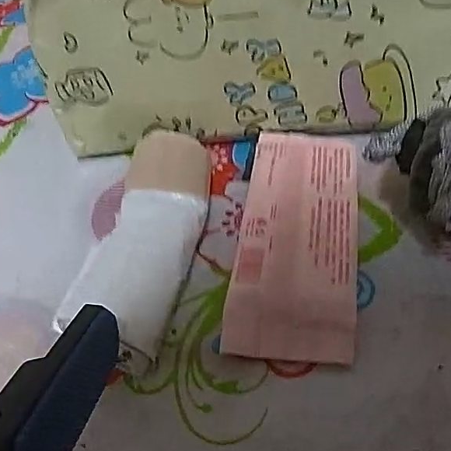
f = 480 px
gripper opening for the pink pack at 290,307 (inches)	1.5
